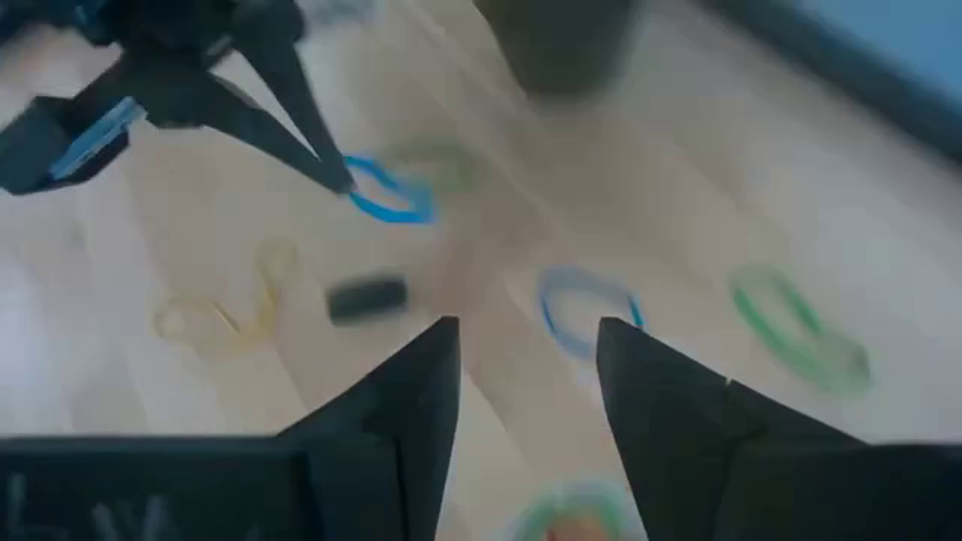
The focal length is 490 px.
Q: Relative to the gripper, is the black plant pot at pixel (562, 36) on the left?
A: No
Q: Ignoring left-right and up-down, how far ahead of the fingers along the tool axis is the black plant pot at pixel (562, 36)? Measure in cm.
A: 21.4
